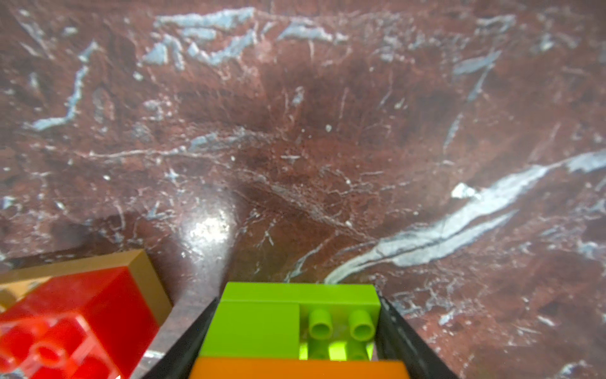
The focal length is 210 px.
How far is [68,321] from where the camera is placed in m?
0.062

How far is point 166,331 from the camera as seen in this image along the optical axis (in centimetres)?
10.4

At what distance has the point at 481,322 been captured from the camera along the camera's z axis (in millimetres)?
100

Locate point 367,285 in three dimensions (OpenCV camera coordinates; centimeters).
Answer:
(3.0, 4.0, 9.2)

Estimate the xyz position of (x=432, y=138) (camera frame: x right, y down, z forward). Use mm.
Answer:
(45, -15, 72)

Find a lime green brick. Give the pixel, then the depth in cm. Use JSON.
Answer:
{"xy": [258, 322], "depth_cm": 7.6}

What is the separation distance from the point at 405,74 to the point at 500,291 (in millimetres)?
98

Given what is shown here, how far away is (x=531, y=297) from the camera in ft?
0.309

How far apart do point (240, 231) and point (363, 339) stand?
0.202ft

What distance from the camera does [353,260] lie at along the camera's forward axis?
8.9cm

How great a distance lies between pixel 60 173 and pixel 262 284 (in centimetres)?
8.5

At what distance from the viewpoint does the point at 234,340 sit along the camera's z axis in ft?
0.229

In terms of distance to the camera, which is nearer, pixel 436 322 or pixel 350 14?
pixel 350 14

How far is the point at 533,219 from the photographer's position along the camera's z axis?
0.081m

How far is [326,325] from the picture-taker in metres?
0.079

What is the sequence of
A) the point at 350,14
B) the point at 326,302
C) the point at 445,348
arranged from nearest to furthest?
1. the point at 350,14
2. the point at 326,302
3. the point at 445,348

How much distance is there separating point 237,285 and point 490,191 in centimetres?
10.4

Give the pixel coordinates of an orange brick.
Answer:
(294, 369)

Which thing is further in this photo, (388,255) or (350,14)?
(388,255)
